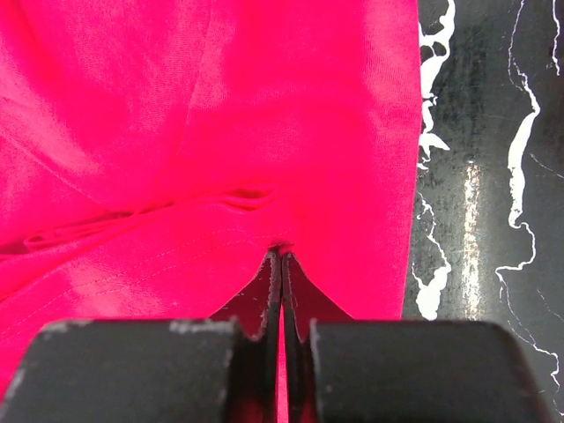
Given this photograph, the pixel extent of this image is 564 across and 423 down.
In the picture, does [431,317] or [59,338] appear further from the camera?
[431,317]

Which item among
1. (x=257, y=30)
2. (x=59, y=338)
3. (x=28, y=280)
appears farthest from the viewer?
(x=28, y=280)

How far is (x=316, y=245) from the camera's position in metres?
0.153

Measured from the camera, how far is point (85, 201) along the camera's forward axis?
0.148 m

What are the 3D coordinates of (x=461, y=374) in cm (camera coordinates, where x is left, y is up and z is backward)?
(-1.6, -1.4, -3.1)

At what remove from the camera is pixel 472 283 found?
15.7 cm

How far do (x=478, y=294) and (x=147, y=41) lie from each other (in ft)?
0.590

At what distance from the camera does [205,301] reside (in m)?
0.157

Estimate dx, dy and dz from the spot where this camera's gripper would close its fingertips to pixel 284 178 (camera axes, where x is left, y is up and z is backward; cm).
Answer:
(-0.1, 3.5, 0.3)

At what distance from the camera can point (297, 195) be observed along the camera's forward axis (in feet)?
0.487

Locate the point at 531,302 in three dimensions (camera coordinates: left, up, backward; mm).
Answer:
(-114, -40, -157)

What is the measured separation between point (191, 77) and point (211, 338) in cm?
12.8

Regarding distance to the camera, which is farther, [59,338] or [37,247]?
[37,247]

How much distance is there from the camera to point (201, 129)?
5.56 inches

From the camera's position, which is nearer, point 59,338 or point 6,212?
point 59,338

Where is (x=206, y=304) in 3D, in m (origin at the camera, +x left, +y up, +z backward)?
(0.036, -0.041, -0.157)

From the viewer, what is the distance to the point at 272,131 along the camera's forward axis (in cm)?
14.2

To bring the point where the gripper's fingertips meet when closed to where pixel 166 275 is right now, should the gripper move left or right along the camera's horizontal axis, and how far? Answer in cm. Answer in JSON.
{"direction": "left", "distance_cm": 5.2}

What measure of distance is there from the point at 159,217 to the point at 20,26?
0.087 m

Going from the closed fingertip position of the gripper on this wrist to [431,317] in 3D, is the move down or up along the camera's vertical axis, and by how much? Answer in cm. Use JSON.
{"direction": "down", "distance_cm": 2.9}

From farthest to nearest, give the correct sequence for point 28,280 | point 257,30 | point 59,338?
point 28,280 > point 257,30 > point 59,338

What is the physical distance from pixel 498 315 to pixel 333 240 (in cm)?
8.7

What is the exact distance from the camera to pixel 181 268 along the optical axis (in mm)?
154

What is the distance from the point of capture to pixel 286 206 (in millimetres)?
149

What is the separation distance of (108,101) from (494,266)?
0.594 feet

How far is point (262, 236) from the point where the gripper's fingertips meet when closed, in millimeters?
13

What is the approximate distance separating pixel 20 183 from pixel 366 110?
150 mm
